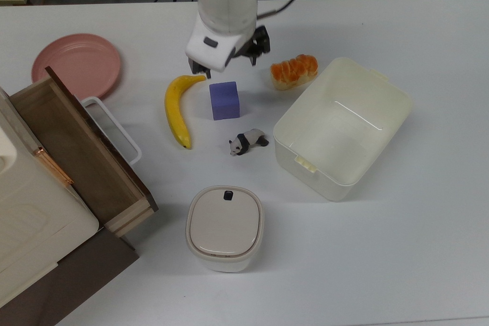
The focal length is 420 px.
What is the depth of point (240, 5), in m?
0.551
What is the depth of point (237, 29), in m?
0.613
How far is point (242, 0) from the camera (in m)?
0.543
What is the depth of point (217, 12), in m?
0.564
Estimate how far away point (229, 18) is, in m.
0.582
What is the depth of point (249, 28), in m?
0.630
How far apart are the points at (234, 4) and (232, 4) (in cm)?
0.4
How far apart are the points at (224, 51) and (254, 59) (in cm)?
19.4
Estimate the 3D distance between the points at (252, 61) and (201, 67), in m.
0.107
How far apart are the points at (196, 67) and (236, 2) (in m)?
0.230
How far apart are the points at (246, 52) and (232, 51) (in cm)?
13.3
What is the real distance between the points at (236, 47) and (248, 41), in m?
0.066
